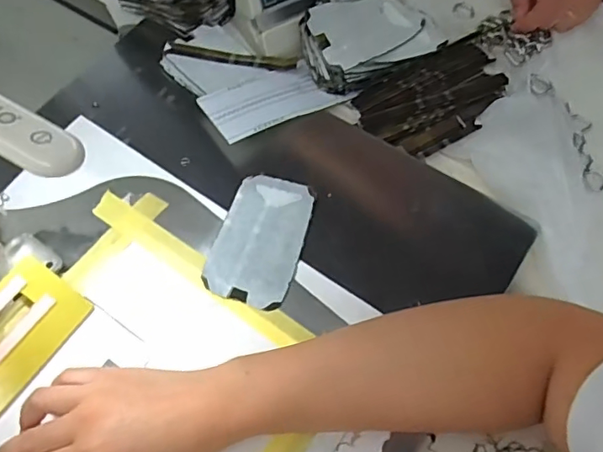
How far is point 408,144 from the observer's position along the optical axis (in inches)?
19.67

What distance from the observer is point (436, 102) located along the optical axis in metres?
0.501

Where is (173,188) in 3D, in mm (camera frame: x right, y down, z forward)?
(-116, -34, 471)

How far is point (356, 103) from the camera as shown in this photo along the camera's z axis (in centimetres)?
51.6

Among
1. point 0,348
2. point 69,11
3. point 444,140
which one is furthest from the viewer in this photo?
point 69,11

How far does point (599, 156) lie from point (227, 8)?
15.80 inches

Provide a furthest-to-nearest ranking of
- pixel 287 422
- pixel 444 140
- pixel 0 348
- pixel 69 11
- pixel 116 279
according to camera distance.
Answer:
pixel 69 11 > pixel 444 140 > pixel 116 279 > pixel 0 348 > pixel 287 422

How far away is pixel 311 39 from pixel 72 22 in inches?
11.15

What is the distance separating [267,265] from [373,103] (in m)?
0.199

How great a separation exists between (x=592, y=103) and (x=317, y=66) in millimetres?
275

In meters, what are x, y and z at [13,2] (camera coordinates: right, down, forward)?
(-0.337, -0.262, 0.597)

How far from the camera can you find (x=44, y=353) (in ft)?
1.304

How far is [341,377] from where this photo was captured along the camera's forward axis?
1.162 feet

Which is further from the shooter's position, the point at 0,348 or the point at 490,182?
the point at 490,182

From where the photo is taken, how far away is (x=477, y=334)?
0.356 metres

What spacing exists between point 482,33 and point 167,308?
1.364ft

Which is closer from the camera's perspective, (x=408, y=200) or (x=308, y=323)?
(x=308, y=323)

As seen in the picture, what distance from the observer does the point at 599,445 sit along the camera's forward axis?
0.960 ft

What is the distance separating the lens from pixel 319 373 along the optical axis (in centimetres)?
35.5

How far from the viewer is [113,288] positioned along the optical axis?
0.427 m

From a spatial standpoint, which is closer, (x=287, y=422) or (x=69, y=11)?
(x=287, y=422)

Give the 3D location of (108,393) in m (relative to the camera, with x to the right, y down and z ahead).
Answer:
(-0.130, 0.112, 0.349)

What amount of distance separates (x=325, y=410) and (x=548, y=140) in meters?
0.302
